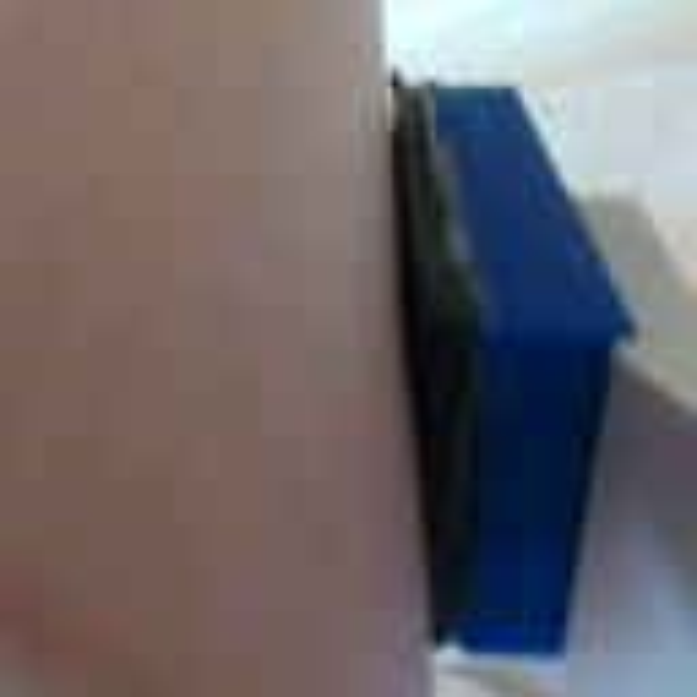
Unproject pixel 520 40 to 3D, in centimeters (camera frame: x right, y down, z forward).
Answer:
(4.6, -6.2, 18.2)

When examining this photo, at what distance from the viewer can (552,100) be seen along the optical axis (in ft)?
0.63

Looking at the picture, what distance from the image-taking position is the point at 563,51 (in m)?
0.18

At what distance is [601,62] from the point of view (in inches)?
7.32

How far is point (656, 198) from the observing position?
0.21 m

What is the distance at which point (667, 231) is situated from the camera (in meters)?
0.21

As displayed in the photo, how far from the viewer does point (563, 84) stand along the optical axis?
0.19m

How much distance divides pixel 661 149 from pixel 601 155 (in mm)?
17

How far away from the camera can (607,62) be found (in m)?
0.19

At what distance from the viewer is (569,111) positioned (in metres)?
0.19

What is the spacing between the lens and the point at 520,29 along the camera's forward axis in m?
0.18

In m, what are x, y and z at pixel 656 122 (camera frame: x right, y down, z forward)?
(0.088, -0.048, 0.195)

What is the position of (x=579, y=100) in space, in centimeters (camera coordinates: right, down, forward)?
(6.5, -5.2, 19.1)
